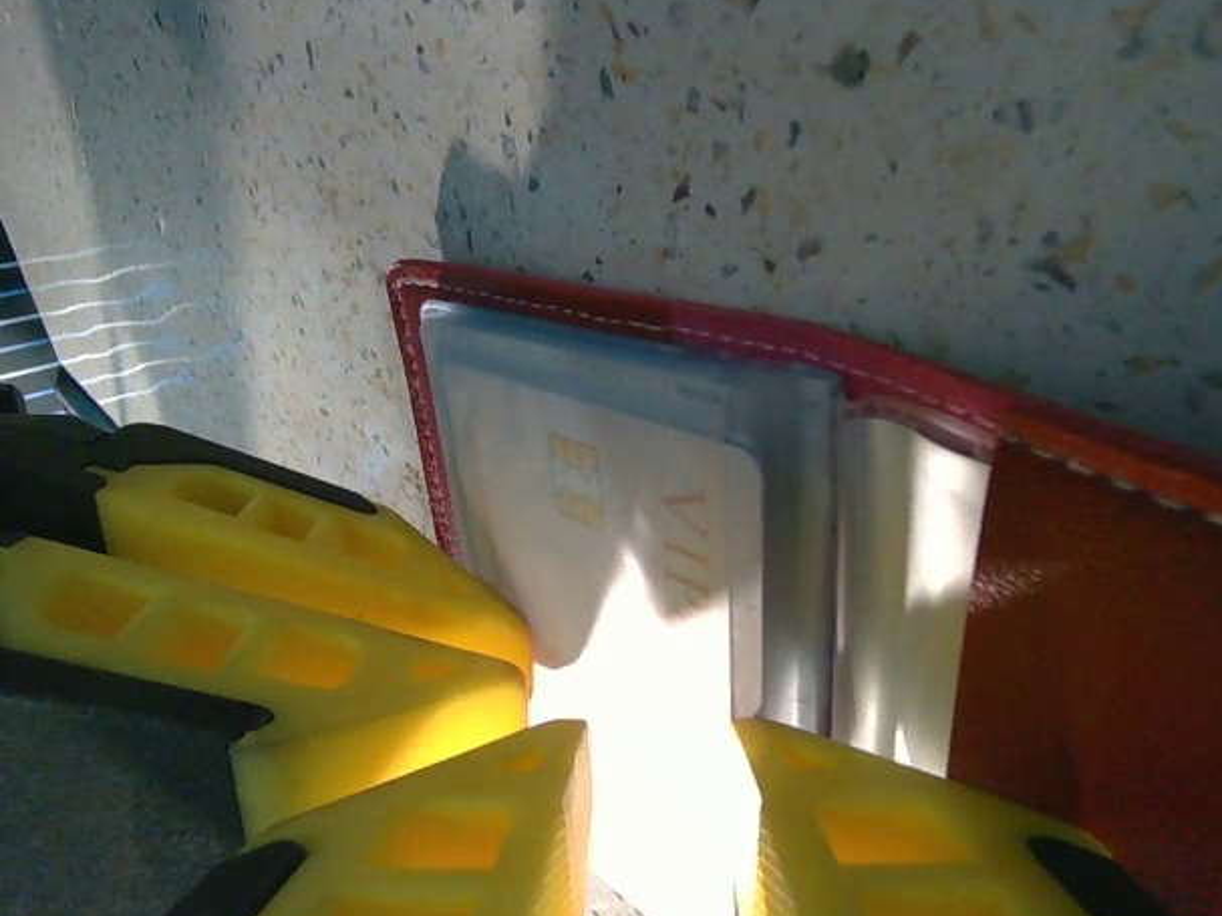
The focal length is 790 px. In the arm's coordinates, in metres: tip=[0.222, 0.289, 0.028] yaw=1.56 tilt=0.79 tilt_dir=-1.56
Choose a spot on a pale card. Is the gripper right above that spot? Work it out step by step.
Pale card: pixel (604, 518)
Where the gripper would land: (699, 725)
Error right in the image ≈ -0.015 m
Error up in the image ≈ 0.024 m
Image right, in the arm's axes = (cos(yaw), sin(yaw)) = (cos(1.56), sin(1.56)) = (0.011, 1.000)
Image up, in the arm's axes = (-sin(yaw), cos(yaw)) = (-1.000, 0.011)
Move = error right · image right + error up · image up = -0.015 · (0.011, 1.000) + 0.024 · (-1.000, 0.011) = (-0.024, -0.015) m
New position = tip + move = (0.222, 0.289) + (-0.024, -0.015) = (0.198, 0.274) m
Length of the move = √((-0.024)² + (-0.015)²) = 0.028 m
Lined up (within 0.02 m)? 0.028 ≥ 0.02, so no
